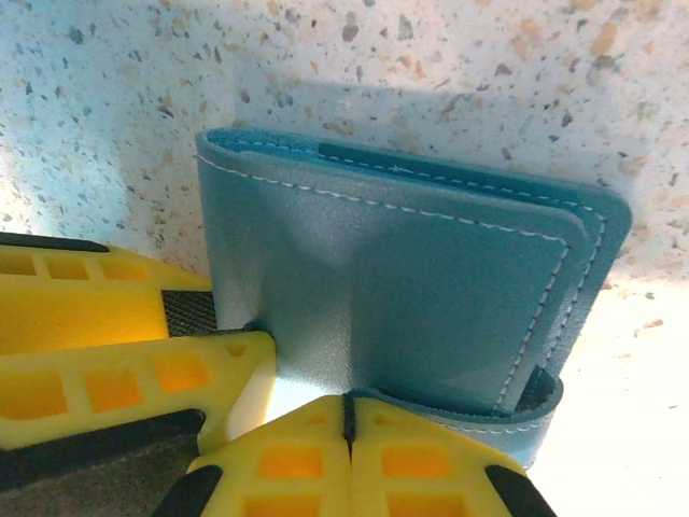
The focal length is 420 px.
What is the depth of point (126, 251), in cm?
11.0
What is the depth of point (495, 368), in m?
0.08
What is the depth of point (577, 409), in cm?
10.0
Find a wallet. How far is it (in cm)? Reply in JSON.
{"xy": [429, 285], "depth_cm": 7.4}
